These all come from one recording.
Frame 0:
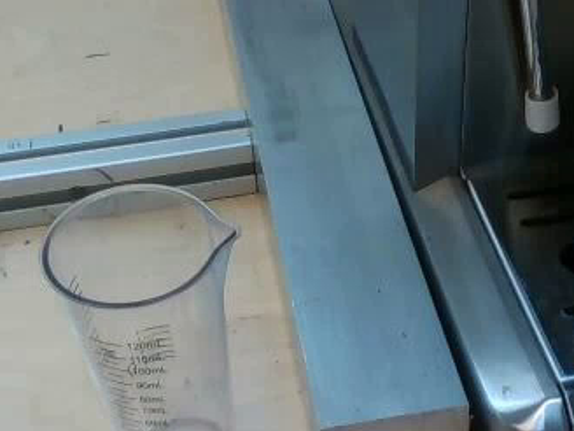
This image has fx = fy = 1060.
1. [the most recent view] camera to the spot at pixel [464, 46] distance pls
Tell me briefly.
I'd say 0.392 m.
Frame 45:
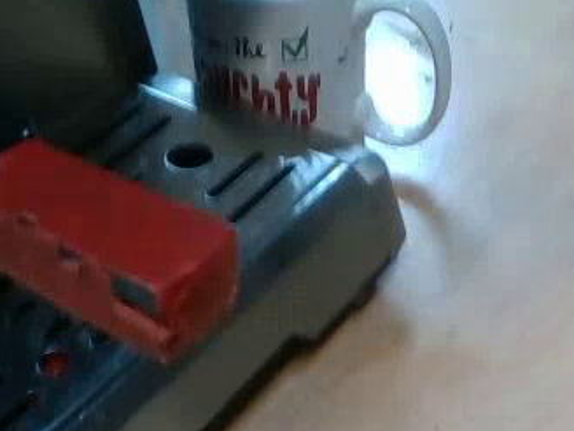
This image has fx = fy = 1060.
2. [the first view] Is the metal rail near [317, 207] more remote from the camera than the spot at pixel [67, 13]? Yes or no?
no
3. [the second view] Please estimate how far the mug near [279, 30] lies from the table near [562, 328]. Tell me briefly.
Just about 0.172 m.
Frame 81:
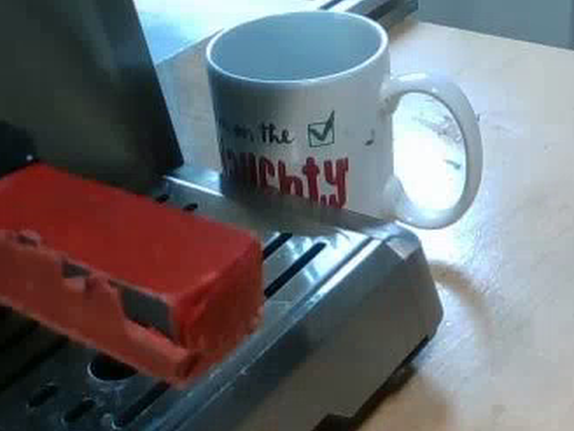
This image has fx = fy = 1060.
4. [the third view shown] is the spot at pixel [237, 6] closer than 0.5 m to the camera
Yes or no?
no
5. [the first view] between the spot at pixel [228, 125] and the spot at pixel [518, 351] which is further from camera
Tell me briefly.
It would be the spot at pixel [228, 125].
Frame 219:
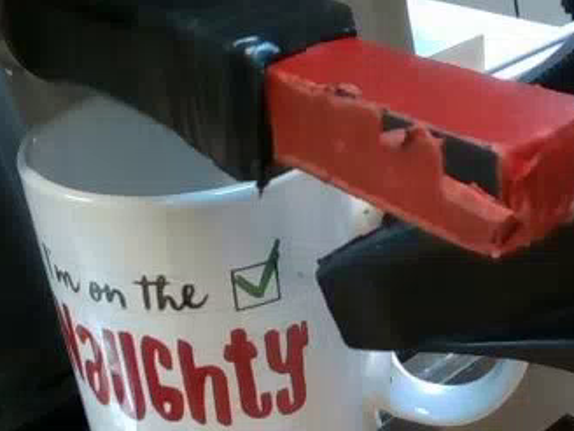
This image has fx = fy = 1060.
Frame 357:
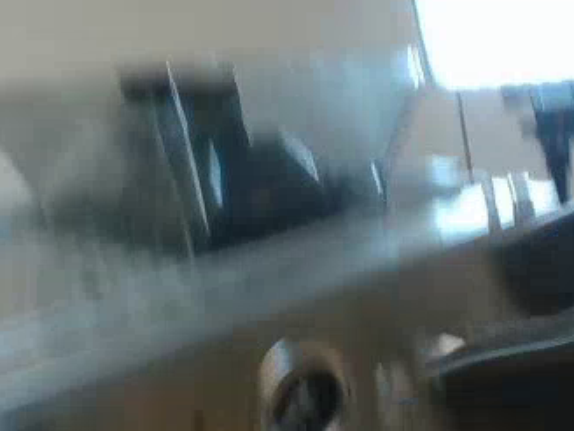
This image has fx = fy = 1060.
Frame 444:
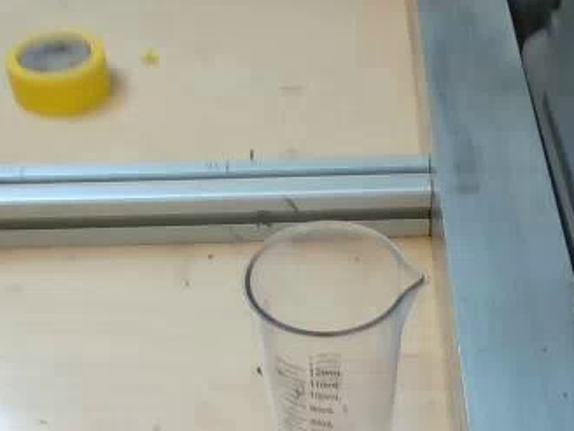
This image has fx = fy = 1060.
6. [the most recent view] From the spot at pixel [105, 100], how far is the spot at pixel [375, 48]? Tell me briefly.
Around 0.166 m, point to point.
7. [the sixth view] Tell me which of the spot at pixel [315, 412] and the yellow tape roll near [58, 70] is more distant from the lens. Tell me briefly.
That would be the yellow tape roll near [58, 70].
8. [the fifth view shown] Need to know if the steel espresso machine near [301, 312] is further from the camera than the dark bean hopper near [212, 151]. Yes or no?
no
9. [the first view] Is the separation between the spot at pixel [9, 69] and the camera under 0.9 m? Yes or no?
yes
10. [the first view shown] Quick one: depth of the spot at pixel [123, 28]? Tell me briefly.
That's 0.627 m.
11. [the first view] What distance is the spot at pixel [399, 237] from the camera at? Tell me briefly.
Approximately 0.409 m.
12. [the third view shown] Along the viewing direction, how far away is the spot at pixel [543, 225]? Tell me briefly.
The spot at pixel [543, 225] sits about 0.505 m away.
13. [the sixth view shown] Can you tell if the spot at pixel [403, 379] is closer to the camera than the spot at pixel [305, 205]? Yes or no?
yes
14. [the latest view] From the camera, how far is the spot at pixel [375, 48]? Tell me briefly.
It's roughly 0.663 m from the lens.
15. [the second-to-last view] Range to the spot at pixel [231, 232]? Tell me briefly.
Roughly 0.435 m.
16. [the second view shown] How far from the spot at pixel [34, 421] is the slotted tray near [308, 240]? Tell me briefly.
My estimate is 0.122 m.
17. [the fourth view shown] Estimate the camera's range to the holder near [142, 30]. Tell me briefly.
It's roughly 0.178 m from the lens.
